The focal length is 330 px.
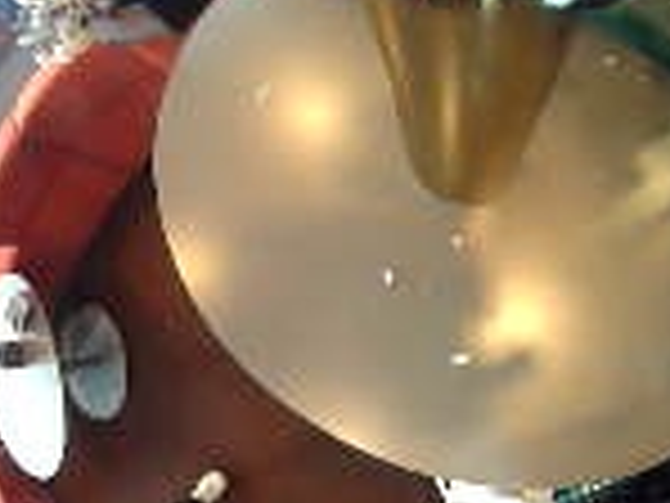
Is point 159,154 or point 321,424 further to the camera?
point 159,154

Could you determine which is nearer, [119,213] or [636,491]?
[636,491]

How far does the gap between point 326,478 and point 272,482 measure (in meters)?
0.250

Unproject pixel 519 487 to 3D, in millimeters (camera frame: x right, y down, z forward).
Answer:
(199, 230, 260)

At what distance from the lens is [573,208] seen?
0.995ft

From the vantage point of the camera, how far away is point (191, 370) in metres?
1.334

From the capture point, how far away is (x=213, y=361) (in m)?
1.307

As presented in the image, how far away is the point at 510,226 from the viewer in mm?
318

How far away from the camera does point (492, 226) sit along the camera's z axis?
0.322 m

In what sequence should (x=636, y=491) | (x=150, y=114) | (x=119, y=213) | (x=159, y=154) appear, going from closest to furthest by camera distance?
(x=636, y=491) → (x=159, y=154) → (x=150, y=114) → (x=119, y=213)

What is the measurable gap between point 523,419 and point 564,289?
0.137 meters

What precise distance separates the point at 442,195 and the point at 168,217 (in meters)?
0.339

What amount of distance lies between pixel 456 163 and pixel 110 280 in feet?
5.921

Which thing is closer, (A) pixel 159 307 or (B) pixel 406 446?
(B) pixel 406 446

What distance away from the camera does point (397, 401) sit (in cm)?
31.5

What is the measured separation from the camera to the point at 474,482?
0.274 meters

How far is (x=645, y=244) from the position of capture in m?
0.275

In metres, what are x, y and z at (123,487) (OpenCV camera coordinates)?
(-1.229, 1.180, 1.360)

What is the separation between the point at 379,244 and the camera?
351 mm

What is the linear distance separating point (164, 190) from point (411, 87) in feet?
1.217

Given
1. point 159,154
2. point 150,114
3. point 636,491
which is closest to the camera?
point 636,491

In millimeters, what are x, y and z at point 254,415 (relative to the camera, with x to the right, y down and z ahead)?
(-337, 631, 1212)

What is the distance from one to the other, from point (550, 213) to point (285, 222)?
0.893 feet
